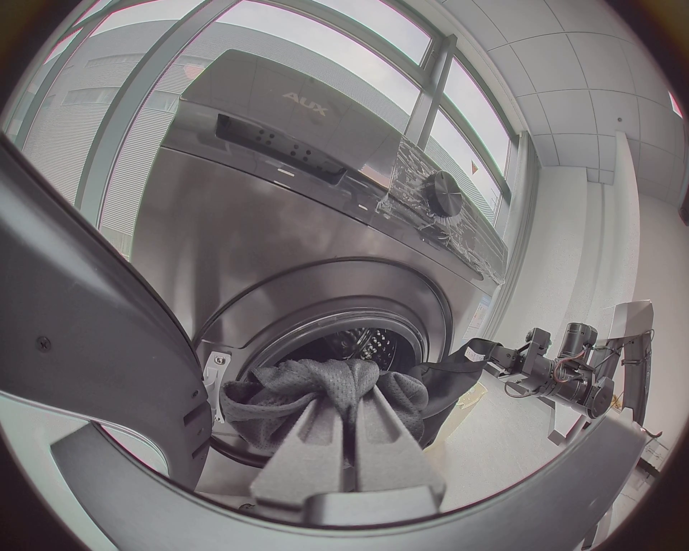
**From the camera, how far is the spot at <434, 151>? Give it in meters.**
1.049 meters

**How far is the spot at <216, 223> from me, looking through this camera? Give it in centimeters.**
13.3 centimeters

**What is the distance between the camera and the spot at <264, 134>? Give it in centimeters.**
12.2 centimeters

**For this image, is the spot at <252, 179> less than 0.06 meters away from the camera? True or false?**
False

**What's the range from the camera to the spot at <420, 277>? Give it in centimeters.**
23.7 centimeters

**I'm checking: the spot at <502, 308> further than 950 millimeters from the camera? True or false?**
True

